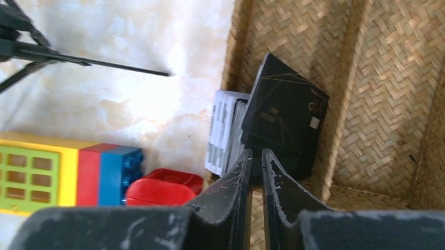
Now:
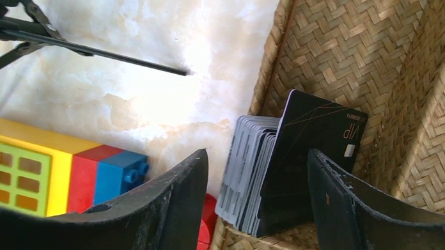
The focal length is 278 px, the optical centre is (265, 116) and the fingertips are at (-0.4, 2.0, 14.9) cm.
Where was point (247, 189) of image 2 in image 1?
[229, 143]
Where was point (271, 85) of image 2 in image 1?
[239, 77]
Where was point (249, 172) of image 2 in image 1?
[228, 130]
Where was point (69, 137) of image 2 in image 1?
[72, 140]
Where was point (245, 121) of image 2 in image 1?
[221, 94]
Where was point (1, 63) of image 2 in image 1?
[9, 83]
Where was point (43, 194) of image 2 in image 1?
[54, 186]
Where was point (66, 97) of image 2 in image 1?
[67, 106]
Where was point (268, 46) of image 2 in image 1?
[229, 41]
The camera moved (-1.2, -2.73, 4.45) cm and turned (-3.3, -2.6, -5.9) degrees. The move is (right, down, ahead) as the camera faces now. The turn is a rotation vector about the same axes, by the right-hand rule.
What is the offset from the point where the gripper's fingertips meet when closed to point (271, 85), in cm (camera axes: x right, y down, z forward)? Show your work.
Same point in image 1: (239, 77)
Lens distortion: small
Corrected for the turn = (239, 77) rotated by (3.3, 2.6, 5.9) degrees = (256, 59)
Disparity in y = 59 - 85 = -26 px
Pixels from centre = 59 - 116 = -57 px
Depth = (focal length · move down - pixels from centre · move ahead) / disparity = (278 · (-2.73) - (-57) · 4.45) / (-26) = (-758.94 - (-253.65)) / (-26) = -505.29 / (-26) = 19.4 cm
Right of the camera = (x - centre x) · depth / focal length = (271 - 265) · 19.4 / 278 = 0.4 cm
Down from the camera = (y - centre y) · depth / focal length = (85 - 116) · 19.4 / 278 = -2.2 cm
From the fingertips = (right, down, depth) - fingertips = (0.4, -2.2, 19.4) - (-0.4, 2.0, 14.9) = (0.8, -4.2, 4.5) cm
Between the fingers? no
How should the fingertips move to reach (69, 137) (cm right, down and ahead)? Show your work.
Same point in image 1: (72, 140)
Lens distortion: small
Corrected for the turn = (72, 140) rotated by (3.3, 2.6, 5.9) degrees = (90, 105)
Disparity in y = 105 - 137 = -32 px
Pixels from centre = 105 - 116 = -11 px
Depth = (focal length · move down - pixels from centre · move ahead) / disparity = (278 · (-2.73) - (-11) · 4.45) / (-32) = (-758.94 - (-48.95)) / (-32) = -709.99 / (-32) = 22.2 cm
Right of the camera ≈ -15.9 cm
Down from the camera ≈ 1.7 cm
From the fingertips = (right, down, depth) - fingertips = (-15.9, 1.7, 22.2) - (-0.4, 2.0, 14.9) = (-15.5, -0.3, 7.3) cm
Between the fingers? no
